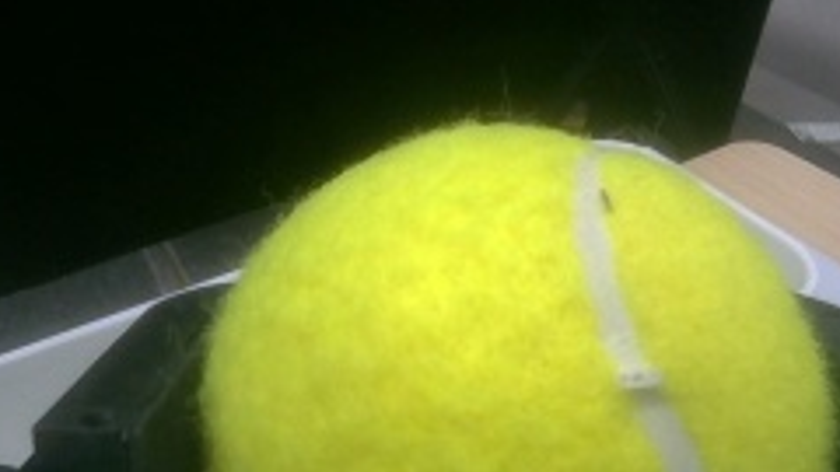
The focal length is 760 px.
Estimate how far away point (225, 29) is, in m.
1.021
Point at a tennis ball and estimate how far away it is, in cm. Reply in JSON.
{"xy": [519, 396], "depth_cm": 6.1}
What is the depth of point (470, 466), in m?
0.061
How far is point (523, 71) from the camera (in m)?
1.328
